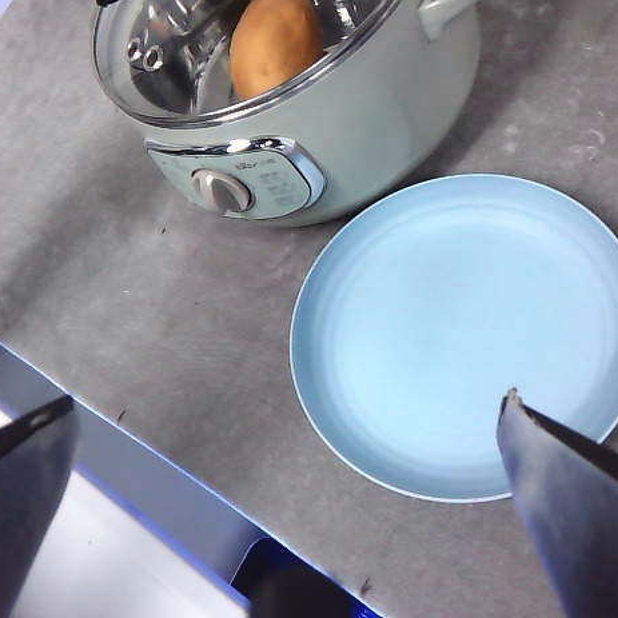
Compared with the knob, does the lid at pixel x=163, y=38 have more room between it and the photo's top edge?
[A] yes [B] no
[B] no
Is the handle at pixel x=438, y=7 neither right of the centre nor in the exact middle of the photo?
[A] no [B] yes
[A] no
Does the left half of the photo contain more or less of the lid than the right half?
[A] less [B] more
[B] more
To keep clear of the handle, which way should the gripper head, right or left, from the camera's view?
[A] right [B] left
[B] left
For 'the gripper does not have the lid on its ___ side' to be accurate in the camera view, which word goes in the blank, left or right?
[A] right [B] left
[A] right
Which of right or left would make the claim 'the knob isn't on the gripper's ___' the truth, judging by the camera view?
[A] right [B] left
[A] right
